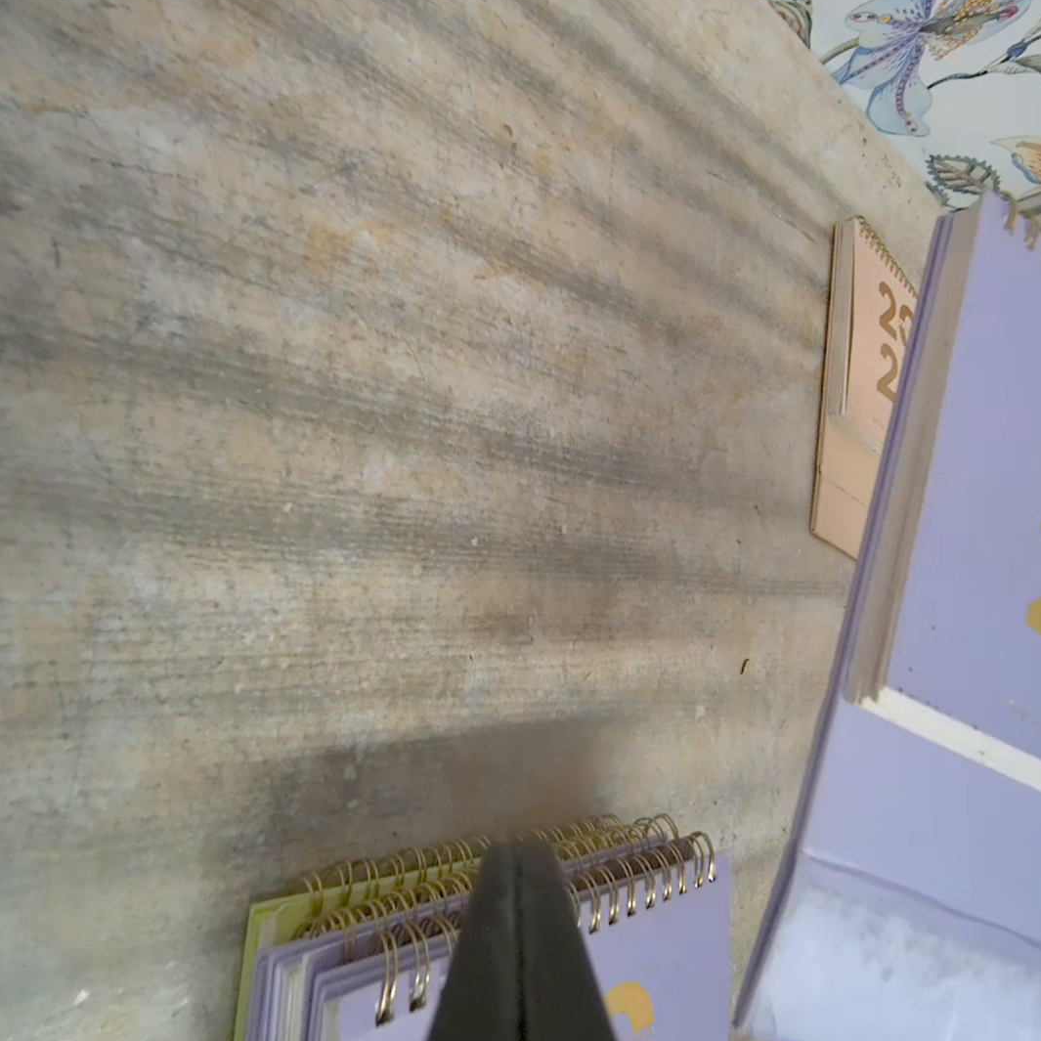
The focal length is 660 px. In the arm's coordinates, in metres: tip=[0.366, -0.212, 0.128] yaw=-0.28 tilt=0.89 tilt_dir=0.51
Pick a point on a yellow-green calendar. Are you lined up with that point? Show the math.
Yellow-green calendar: pixel (242, 1016)
Going straight down, the gripper lands at: (246, 747)
Offset right in the picture ≈ 0.001 m
Offset up in the picture ≈ -0.063 m
Picture right, in the arm's axes = (cos(yaw), sin(yaw)) = (cos(-0.28), sin(-0.28)) = (0.961, -0.276)
Picture up, in the arm's axes = (-sin(yaw), cos(yaw)) = (0.276, 0.961)
Move = offset right × picture right + offset up × picture up = 0.001 × (0.961, -0.276) + (-0.063) × (0.276, 0.961) = (-0.016, -0.061) m
New position = tip + move = (0.366, -0.212) + (-0.016, -0.061) = (0.350, -0.273) m
Length of the move = √((-0.016)² + (-0.061)²) = 0.063 m
Lined up (within 0.02 m)? 0.063 ≥ 0.02, so no
